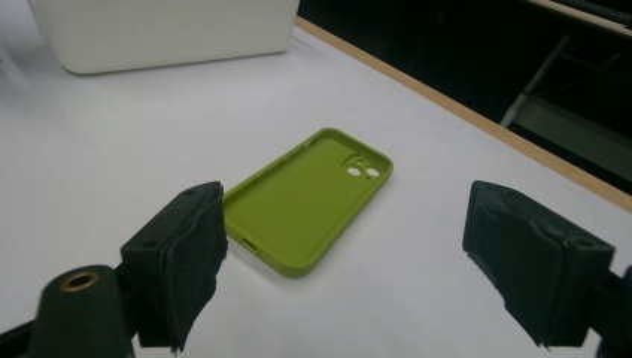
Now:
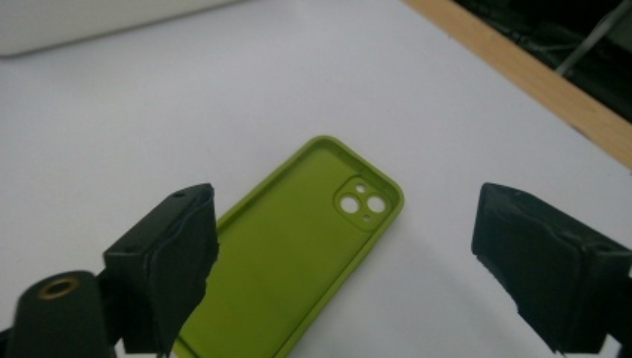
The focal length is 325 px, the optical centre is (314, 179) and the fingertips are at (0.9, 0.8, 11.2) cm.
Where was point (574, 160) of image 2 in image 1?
[504, 156]
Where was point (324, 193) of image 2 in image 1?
[332, 164]
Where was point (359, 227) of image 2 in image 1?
[362, 185]
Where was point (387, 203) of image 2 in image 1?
[381, 171]
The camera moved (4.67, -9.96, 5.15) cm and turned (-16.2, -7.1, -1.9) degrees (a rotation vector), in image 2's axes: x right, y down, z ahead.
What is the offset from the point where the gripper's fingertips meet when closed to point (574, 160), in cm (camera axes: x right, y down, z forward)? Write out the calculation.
Match in image 1: (504, 156)
Lens distortion: small
Without the rotation = (504, 156) rotated by (16.2, 7.1, 1.9) degrees = (580, 61)
Parallax in y = 61 - 160 = -99 px
Pixels from centre = 61 - 179 = -118 px
Depth = (focal length * move down - pixels from centre * move ahead) / parallax = (325 * (-9.96) - (-118) * 5.15) / (-99) = (-3237 - (-607.7)) / (-99) = -2629.3 / (-99) = 26.6 cm
Right of the camera ≈ 21.6 cm
Down from the camera ≈ -1.6 cm
From the fingertips = (right, down, depth) - fingertips = (21.6, -1.6, 26.6) - (0.9, 0.8, 11.2) = (20.7, -2.4, 15.4) cm
Between the fingers? no
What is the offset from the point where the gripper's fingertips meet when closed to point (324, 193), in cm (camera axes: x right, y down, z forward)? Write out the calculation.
Match in image 1: (332, 164)
Lens distortion: small
Without the rotation = (332, 164) rotated by (16.2, 7.1, 1.9) degrees = (377, 68)
Parallax in y = 68 - 193 = -125 px
Pixels from centre = 68 - 179 = -111 px
Depth = (focal length * move down - pixels from centre * move ahead) / parallax = (325 * (-9.96) - (-111) * 5.15) / (-125) = (-3237 - (-571.65)) / (-125) = -2665.35 / (-125) = 21.3 cm
Right of the camera = (x - centre x) * depth / focal length = (324 - 314) * 21.3 / 325 = 0.7 cm
Down from the camera = (y - centre y) * depth / focal length = (193 - 179) * 21.3 / 325 = 0.9 cm
From the fingertips = (right, down, depth) - fingertips = (0.7, 0.9, 21.3) - (0.9, 0.8, 11.2) = (-0.2, 0.1, 10.1) cm
Between the fingers? no
